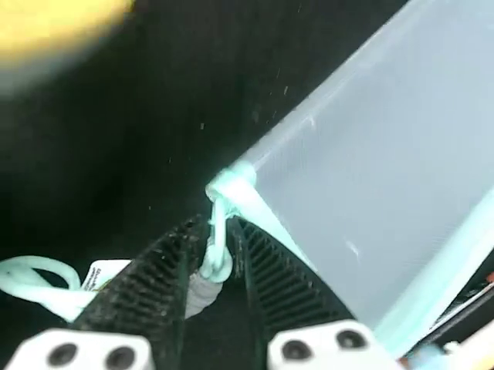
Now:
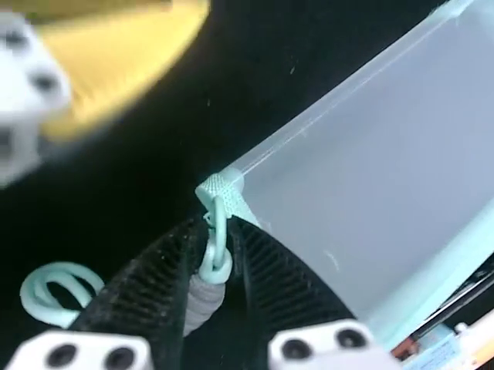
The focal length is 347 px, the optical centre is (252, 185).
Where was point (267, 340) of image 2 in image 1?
on the gripper
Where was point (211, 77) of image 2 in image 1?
[202, 100]
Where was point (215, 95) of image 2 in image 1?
[207, 118]
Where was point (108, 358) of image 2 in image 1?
on the gripper
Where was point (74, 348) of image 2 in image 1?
on the gripper
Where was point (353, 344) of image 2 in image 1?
on the gripper
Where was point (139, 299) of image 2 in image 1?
on the gripper
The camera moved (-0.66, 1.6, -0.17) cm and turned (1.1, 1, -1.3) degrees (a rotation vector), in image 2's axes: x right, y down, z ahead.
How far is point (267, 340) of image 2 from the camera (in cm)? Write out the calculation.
In image 1: it moves with the camera, so can't triangulate
Depth ≈ 8.0 cm
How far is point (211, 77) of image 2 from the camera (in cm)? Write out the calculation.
In image 1: (202, 100)
Lens distortion: small
Corrected for the turn = (202, 100) rotated by (-1.1, -1, 1.3) degrees = (198, 106)
Parallax in y = 106 − 77 = 29 px
Pixels from centre = 106 − 185 = -79 px
Depth = (focal length × move down − pixels from centre × move ahead) / parallax = (347 × 1.6 − (-79) × (-0.17)) / 29 = (555.2 − 13.43) / 29 = 541.77 / 29 = 18.7 cm
